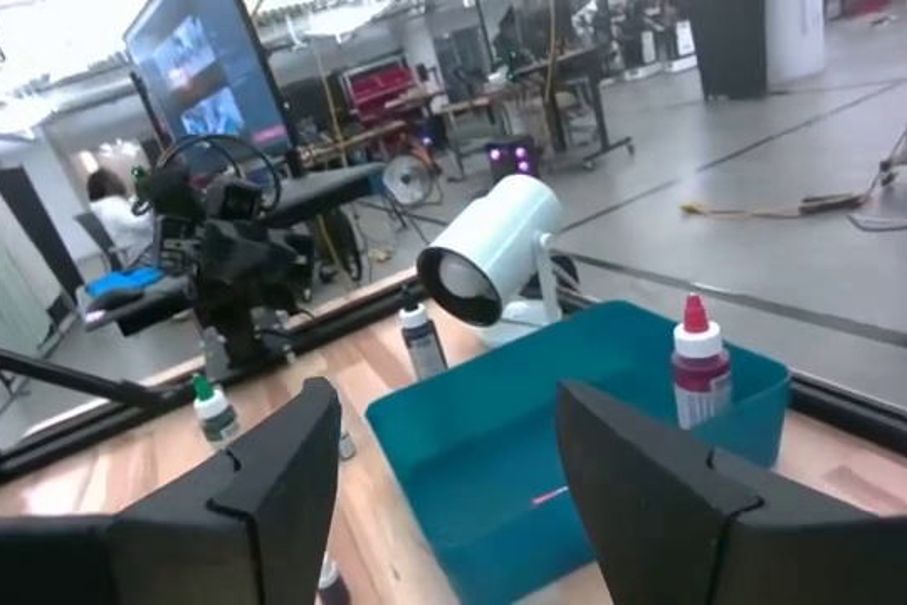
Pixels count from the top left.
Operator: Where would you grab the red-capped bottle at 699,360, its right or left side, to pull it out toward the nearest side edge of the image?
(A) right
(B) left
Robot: (A)
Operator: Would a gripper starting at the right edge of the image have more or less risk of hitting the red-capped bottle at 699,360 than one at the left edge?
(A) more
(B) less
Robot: (A)
